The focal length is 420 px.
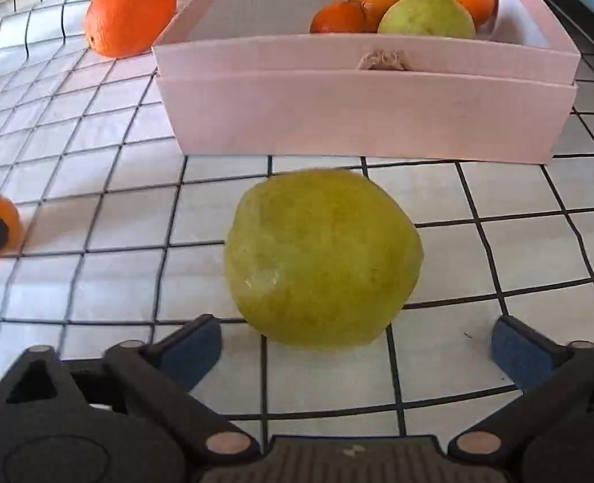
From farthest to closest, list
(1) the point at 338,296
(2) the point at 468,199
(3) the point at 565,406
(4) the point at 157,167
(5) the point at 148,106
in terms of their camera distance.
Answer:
(5) the point at 148,106, (4) the point at 157,167, (2) the point at 468,199, (1) the point at 338,296, (3) the point at 565,406

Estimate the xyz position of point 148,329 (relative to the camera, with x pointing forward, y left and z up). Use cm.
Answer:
(16.8, 6.3, -3.7)

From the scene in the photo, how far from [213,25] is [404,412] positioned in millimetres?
229

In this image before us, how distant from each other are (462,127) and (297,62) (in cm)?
8.2

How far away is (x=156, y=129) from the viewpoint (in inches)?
9.67

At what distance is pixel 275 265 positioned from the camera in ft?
0.390

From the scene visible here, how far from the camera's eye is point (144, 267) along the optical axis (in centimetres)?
18.6

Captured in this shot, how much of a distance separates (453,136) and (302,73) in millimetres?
78

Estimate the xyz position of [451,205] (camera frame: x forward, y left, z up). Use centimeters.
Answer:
(18.5, -7.1, 1.6)

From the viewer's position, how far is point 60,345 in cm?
16.7

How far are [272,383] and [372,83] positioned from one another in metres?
0.129

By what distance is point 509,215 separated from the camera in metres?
0.178

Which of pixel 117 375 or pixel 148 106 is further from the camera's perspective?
pixel 148 106

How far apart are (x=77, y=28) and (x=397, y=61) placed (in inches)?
14.26

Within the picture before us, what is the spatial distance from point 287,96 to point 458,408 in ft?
0.486

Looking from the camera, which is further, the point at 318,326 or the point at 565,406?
the point at 318,326

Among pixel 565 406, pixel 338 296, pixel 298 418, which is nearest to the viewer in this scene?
pixel 565 406

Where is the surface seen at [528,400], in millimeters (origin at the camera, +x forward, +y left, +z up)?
(65, -41, -30)

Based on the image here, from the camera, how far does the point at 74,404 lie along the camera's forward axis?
0.063 metres

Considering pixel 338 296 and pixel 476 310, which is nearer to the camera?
pixel 338 296

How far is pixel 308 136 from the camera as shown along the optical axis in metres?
0.202

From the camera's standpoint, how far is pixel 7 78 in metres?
0.344

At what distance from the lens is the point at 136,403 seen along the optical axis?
0.071m
